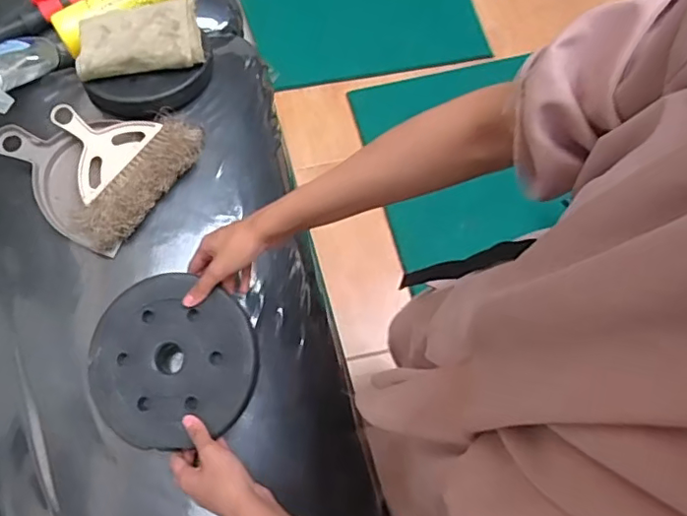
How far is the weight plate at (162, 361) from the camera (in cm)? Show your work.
Endpoints: (170, 272), (171, 451)
Actual span ≈ 18.0 cm
Span in pixels = √((171 - 170)² + (451 - 272)²) = 179 px
Focal length ≈ 560 px
Distance = focal length × actual span / span in pixels = 560 × 18.0 / 179 = 56.3 cm
